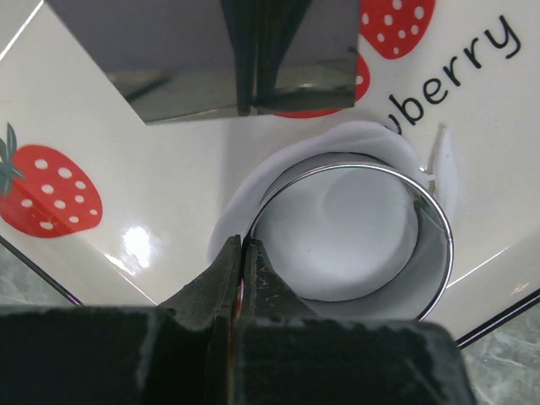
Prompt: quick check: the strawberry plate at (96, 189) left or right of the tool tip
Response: left

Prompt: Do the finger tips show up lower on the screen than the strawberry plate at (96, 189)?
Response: yes

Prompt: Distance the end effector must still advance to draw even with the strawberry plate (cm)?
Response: 3.8 centimeters

